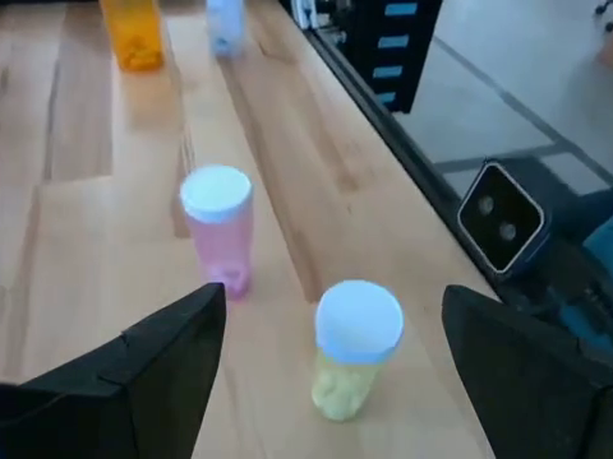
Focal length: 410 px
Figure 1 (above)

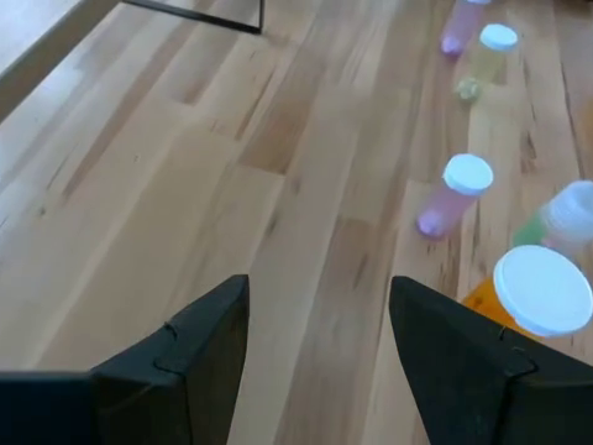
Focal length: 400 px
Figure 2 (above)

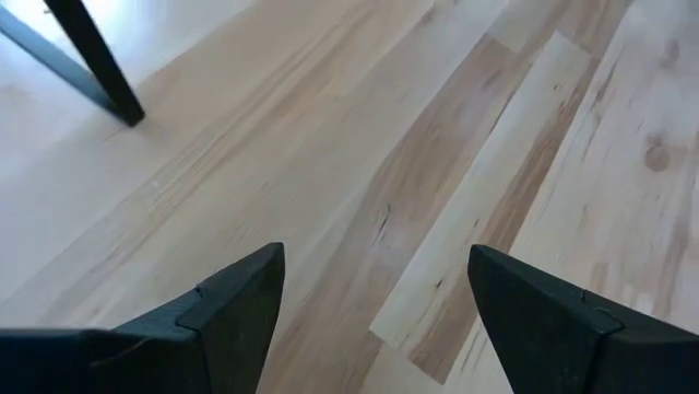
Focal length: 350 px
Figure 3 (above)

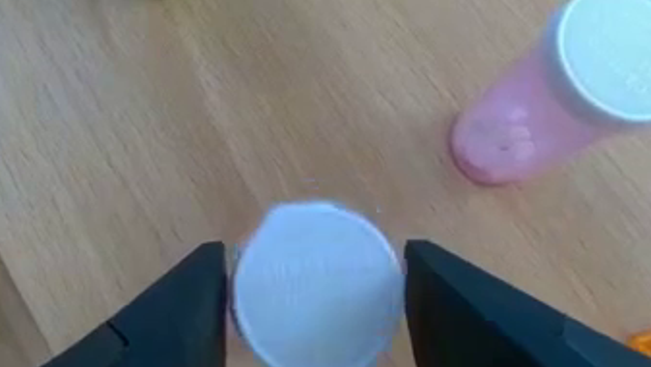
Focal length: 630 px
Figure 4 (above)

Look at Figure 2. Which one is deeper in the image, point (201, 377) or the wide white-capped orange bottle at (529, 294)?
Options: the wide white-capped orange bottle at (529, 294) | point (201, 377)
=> the wide white-capped orange bottle at (529, 294)
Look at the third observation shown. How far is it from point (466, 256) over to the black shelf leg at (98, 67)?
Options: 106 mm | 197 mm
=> 197 mm
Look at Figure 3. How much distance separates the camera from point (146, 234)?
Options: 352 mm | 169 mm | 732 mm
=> 169 mm
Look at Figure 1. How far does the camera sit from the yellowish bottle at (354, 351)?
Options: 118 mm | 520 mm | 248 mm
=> 118 mm
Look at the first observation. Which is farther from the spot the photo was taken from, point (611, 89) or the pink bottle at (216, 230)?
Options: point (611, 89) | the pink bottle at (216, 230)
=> point (611, 89)
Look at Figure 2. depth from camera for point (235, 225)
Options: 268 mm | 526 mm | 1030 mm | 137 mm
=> 268 mm
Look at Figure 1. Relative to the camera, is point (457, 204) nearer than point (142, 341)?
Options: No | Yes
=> No
